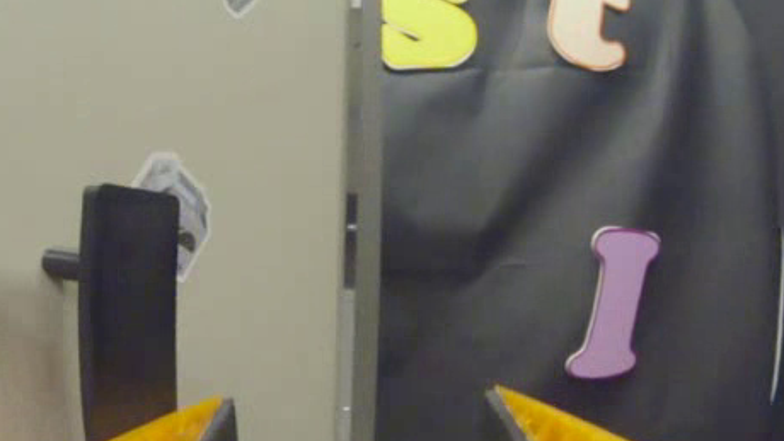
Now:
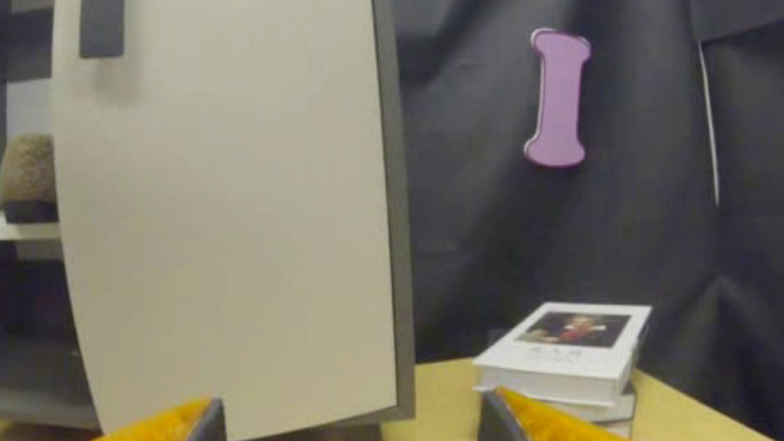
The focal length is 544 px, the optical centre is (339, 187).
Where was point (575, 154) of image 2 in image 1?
[622, 364]
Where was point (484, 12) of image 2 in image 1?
[543, 201]
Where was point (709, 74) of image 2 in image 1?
out of view
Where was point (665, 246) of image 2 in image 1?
out of view
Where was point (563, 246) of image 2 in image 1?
out of view
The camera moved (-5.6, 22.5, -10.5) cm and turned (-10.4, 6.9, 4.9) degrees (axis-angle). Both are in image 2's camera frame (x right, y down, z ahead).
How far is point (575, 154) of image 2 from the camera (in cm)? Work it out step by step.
Same point in image 1: (622, 364)
Lens distortion: too large to triangulate
Estimated depth ≈ 97.0 cm
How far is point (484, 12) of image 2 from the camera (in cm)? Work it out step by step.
Same point in image 1: (543, 201)
Lens distortion: too large to triangulate
Estimated depth ≈ 97.4 cm
